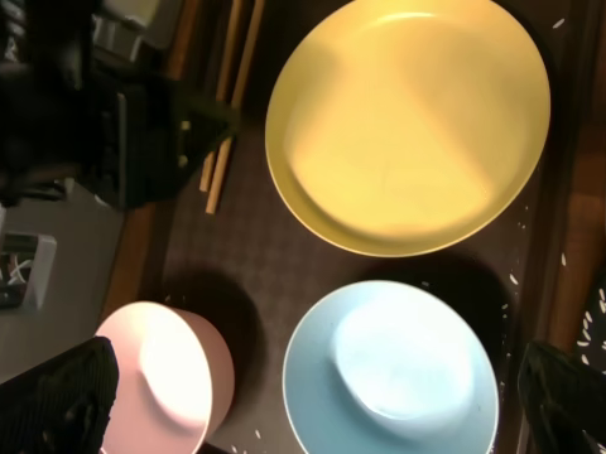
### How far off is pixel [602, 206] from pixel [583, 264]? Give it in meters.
0.035

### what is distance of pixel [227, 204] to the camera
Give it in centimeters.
33.4

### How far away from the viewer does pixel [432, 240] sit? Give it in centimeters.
26.0

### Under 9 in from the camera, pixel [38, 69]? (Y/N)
Y

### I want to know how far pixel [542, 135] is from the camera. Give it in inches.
9.1

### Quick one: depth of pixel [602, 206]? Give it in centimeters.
23.0

